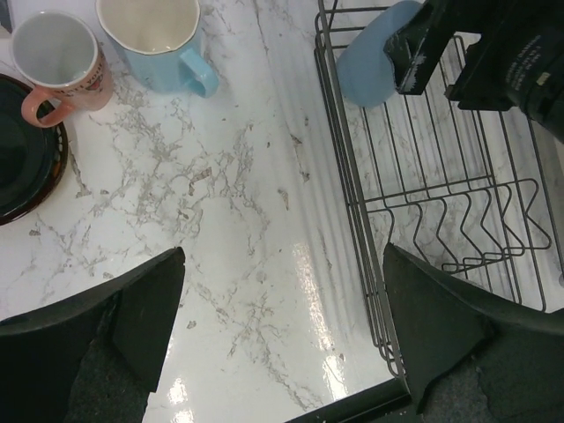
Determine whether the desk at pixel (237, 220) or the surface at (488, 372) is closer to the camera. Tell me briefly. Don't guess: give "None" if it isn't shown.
The nearer one is the surface at (488, 372).

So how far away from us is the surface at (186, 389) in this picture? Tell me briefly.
37.3 centimetres from the camera.

